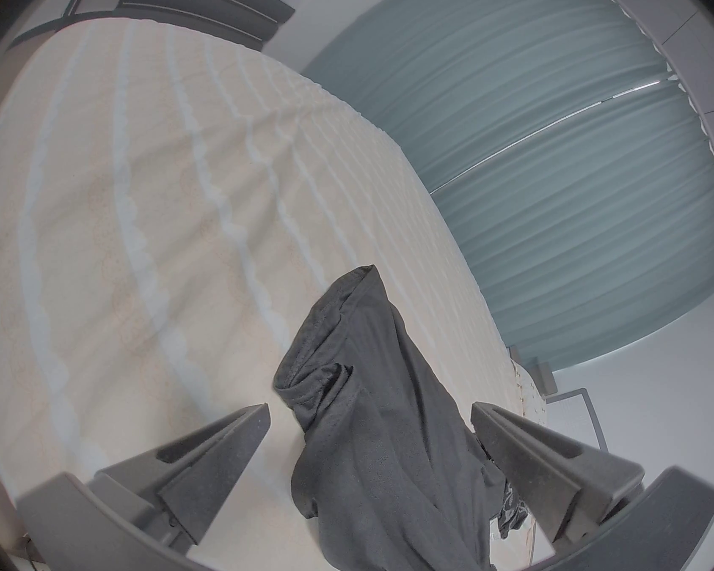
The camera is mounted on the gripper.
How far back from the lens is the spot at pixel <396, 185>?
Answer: The spot at pixel <396, 185> sits about 0.645 m away.
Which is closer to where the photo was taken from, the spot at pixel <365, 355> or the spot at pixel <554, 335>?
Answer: The closer one is the spot at pixel <365, 355>.
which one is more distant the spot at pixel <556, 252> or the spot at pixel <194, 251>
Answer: It would be the spot at pixel <556, 252>.
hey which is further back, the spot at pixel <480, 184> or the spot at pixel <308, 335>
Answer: I think the spot at pixel <480, 184>.
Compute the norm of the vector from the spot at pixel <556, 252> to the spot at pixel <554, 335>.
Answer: It's about 0.645 m.
